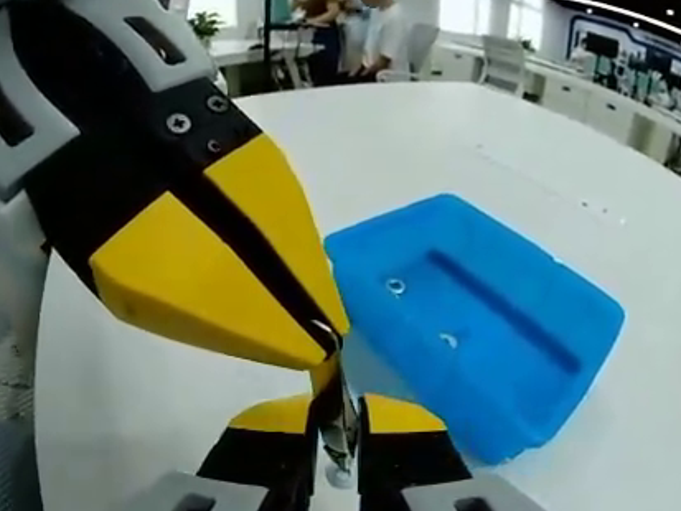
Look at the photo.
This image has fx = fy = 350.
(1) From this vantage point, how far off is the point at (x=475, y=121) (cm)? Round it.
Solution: Approximately 65 cm
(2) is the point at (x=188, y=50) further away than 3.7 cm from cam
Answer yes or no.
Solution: Yes
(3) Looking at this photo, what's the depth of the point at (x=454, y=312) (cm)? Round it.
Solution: Approximately 24 cm
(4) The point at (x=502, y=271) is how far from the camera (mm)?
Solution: Approximately 242 mm
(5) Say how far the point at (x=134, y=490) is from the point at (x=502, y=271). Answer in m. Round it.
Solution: Approximately 0.28 m
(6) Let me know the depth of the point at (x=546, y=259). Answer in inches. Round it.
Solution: Approximately 8 in
